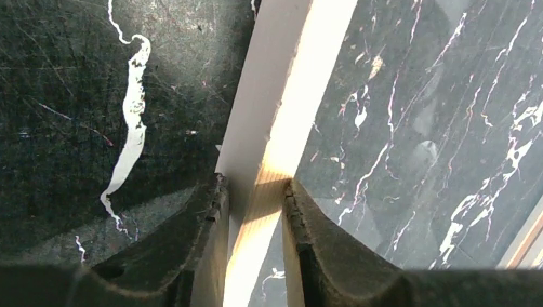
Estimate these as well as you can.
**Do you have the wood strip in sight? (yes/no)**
yes

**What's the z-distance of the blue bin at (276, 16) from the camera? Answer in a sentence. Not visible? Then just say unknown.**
unknown

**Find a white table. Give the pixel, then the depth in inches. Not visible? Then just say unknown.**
unknown

